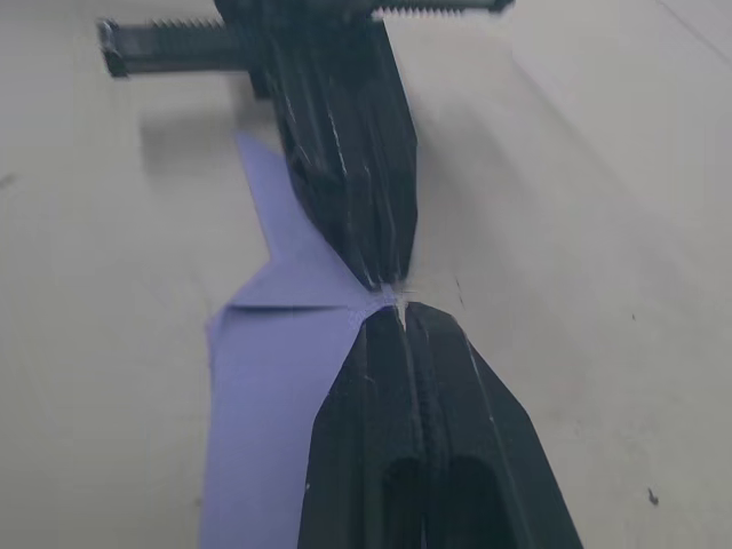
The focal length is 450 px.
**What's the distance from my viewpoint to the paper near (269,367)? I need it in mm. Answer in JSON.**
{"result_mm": 104}

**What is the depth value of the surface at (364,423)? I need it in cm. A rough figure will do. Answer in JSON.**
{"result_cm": 6}

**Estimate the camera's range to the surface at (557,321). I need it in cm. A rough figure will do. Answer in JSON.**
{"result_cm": 13}

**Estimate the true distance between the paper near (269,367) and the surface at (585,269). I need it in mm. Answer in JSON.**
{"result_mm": 104}

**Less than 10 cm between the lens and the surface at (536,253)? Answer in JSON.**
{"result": false}

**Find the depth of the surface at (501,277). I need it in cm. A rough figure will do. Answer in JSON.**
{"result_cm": 14}

